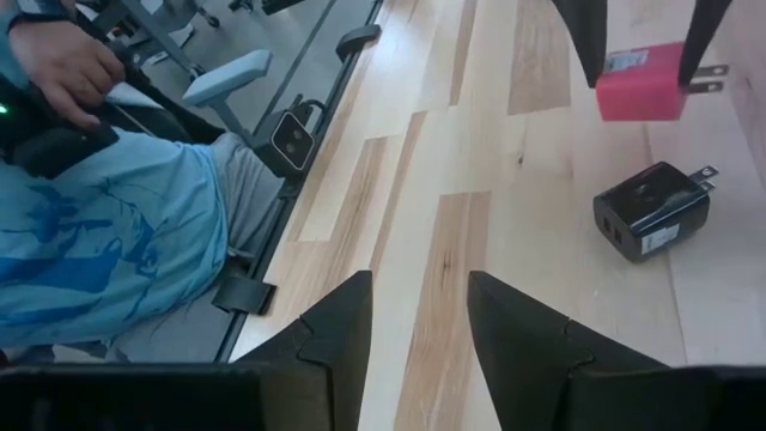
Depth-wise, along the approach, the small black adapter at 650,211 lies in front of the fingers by 7.8 cm.
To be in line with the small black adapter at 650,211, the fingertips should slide 11.6 cm right.
